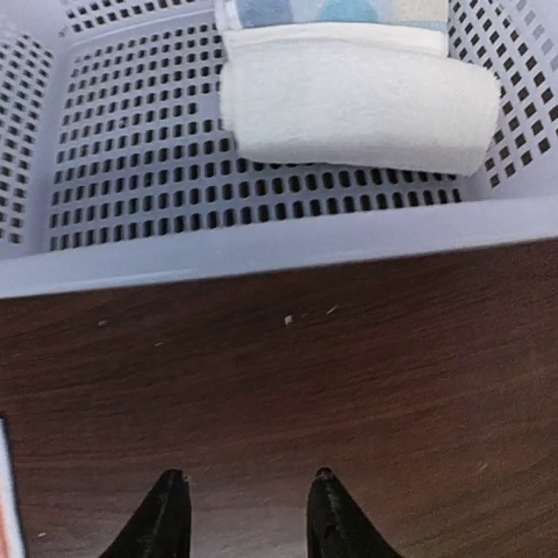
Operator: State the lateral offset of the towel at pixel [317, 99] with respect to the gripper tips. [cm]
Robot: 3.3 cm right
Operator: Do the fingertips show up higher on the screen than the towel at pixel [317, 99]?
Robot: no
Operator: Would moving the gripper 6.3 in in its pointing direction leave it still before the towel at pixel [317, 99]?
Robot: no
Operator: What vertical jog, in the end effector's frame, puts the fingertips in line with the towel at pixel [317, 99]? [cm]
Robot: 9.5 cm up
